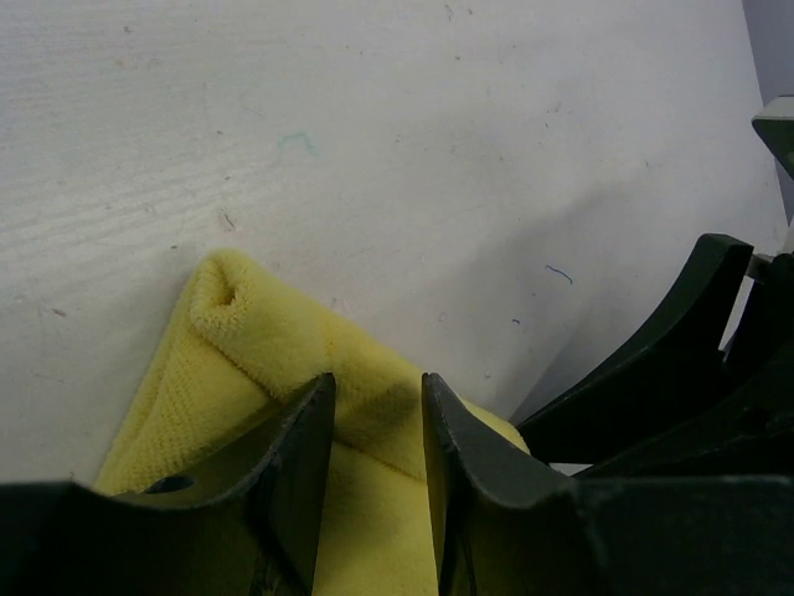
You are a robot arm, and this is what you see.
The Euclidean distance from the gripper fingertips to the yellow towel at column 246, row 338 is 1.7 inches.
